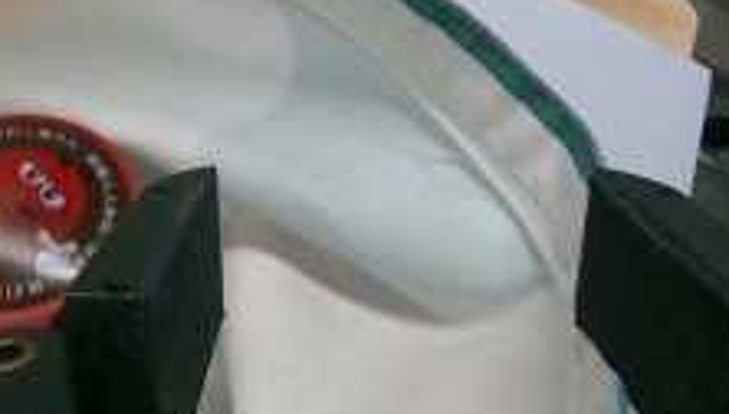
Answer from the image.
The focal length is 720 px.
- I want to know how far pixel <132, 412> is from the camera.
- Around 2.9 in.
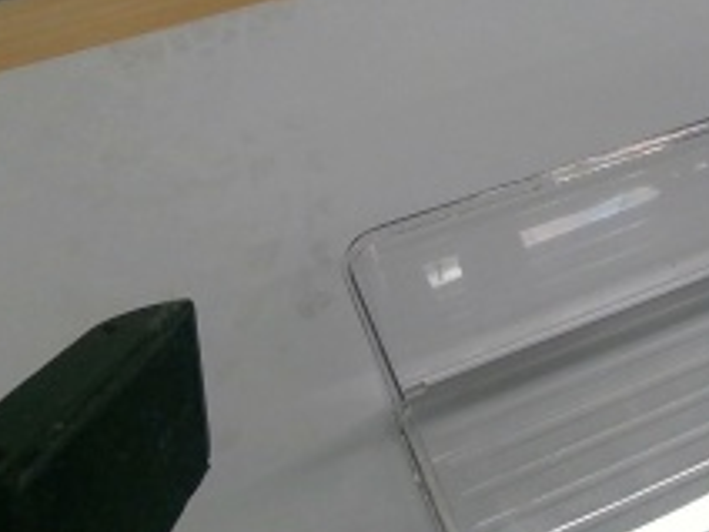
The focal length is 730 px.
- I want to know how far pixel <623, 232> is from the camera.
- Around 10.0 in.
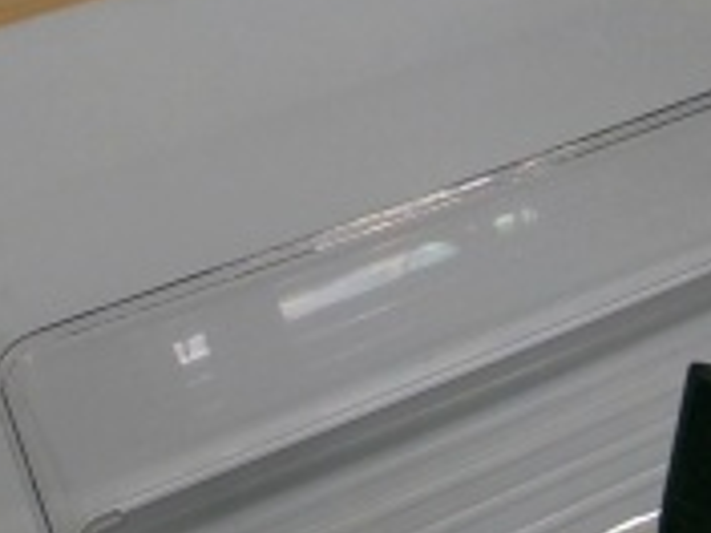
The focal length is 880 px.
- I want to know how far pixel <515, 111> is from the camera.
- Around 13.3 in.
